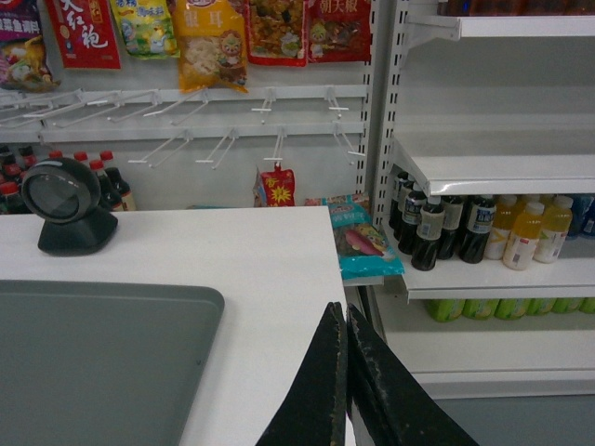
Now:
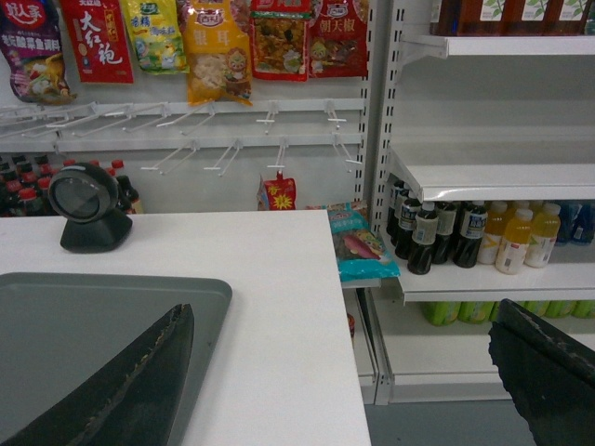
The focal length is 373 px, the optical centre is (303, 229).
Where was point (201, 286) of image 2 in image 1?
[190, 295]
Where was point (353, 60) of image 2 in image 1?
[356, 44]
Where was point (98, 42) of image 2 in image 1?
[81, 23]
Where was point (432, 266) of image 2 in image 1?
[437, 261]
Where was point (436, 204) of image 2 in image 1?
[442, 198]
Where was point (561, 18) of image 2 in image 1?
out of view
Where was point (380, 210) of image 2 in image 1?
[383, 202]
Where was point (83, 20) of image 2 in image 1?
[63, 0]
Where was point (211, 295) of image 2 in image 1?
[202, 305]
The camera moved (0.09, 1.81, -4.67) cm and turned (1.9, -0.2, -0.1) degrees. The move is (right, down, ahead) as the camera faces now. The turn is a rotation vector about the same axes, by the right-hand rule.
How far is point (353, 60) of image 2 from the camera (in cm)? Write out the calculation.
Match in image 1: (356, 44)
Lens distortion: small
With the camera's turn undone = (356, 44) rotated by (-1.9, 0.2, 0.1) degrees = (357, 59)
Disparity in x = 357 - 353 = 4 px, too small to triangulate
Depth: about 93.6 cm
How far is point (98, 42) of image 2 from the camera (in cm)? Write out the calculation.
Match in image 1: (81, 23)
Lens distortion: small
With the camera's turn undone = (81, 23) rotated by (-1.9, 0.2, 0.1) degrees = (87, 39)
Disparity in x = 87 - 98 = -11 px
Pixels from centre = 87 - 303 = -216 px
Depth = (focal length * move right - pixels from centre * move ahead) / disparity = (373 * 0.09 - (-216) * (-4.67)) / (-11) = (33.57 - 1008.72) / (-11) = -975.15 / (-11) = 88.6 cm
